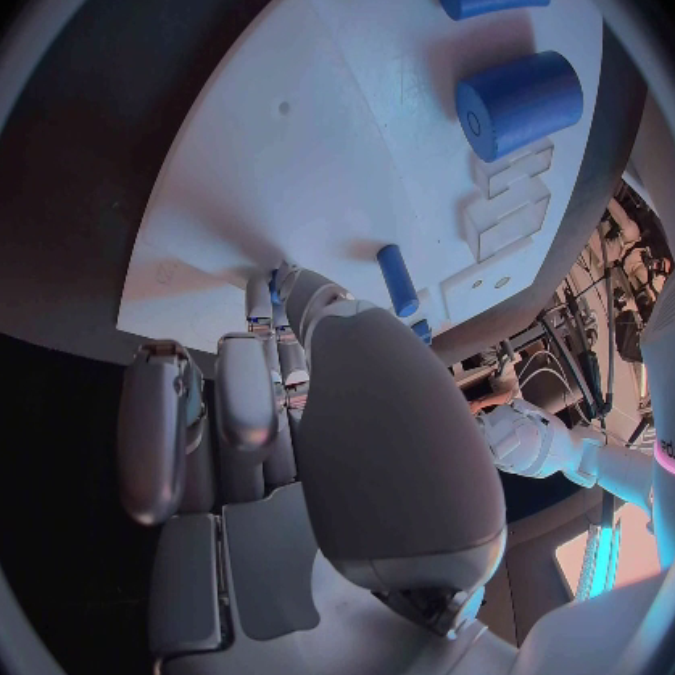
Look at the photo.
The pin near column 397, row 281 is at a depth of 12.9cm.
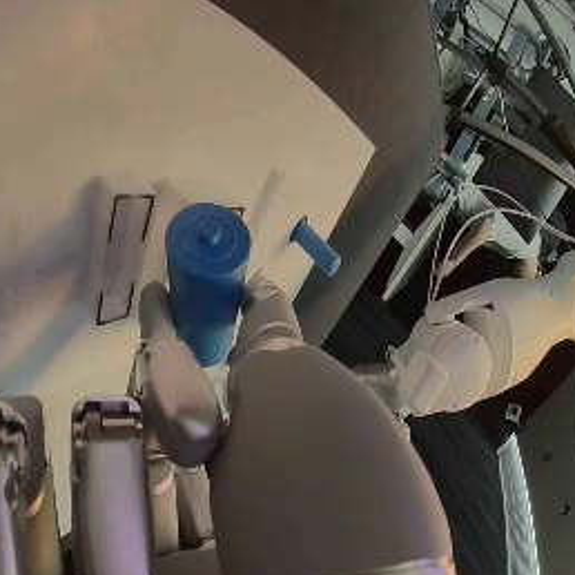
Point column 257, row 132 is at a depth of 16.3cm.
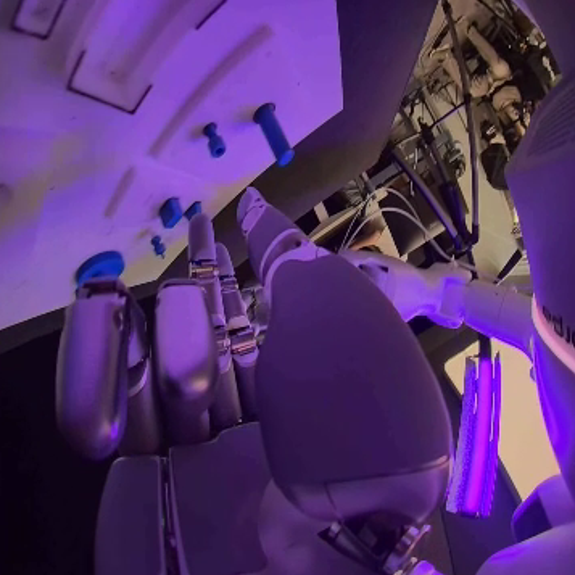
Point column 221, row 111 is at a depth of 14.0cm.
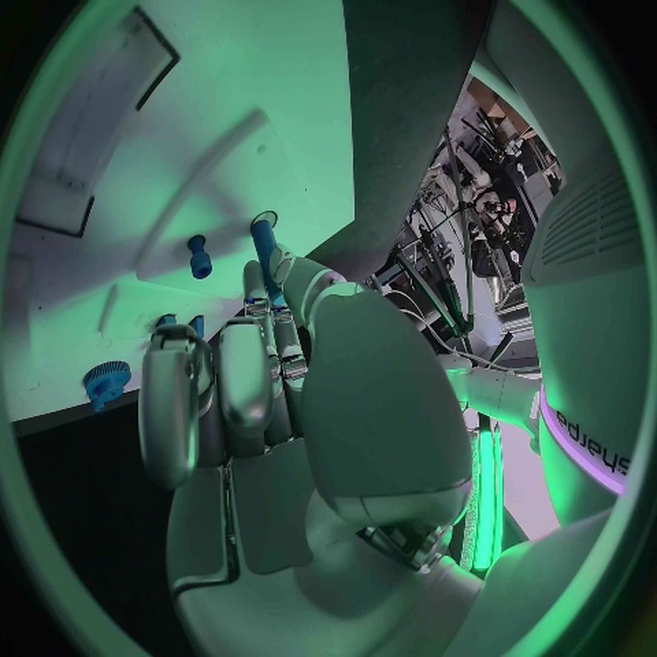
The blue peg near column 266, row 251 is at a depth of 13.0cm.
